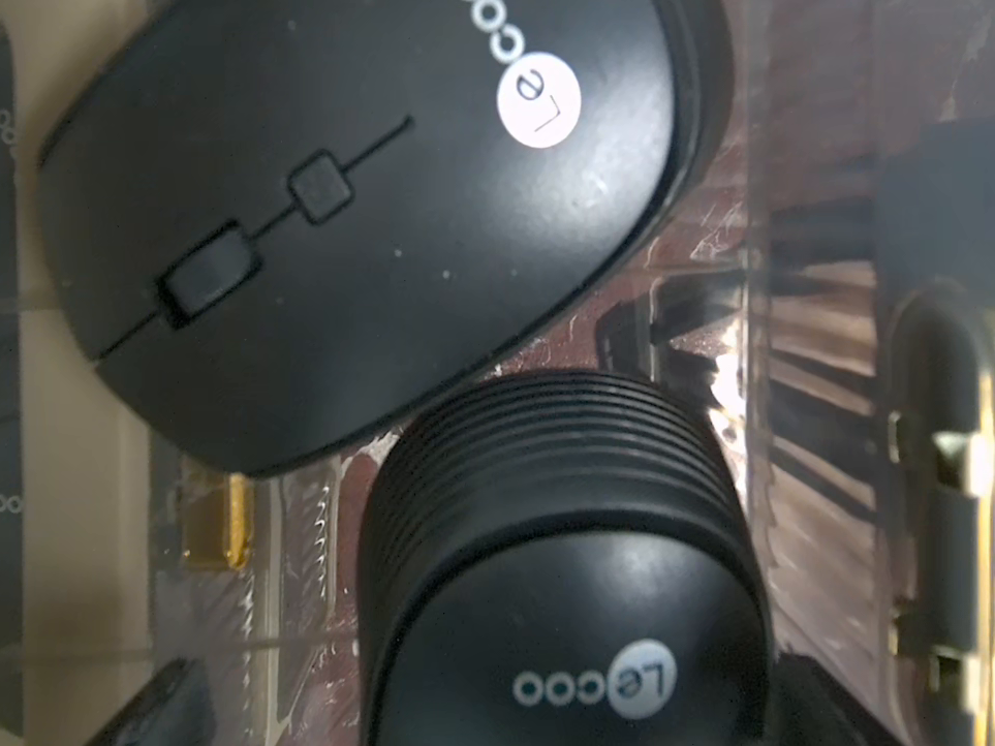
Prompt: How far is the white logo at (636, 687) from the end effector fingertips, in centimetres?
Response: 2.2 cm.

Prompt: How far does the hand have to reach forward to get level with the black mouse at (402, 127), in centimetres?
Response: 1.9 cm.

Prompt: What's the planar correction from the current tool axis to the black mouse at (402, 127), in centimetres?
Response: 1.0 cm to the left and 6.8 cm up.

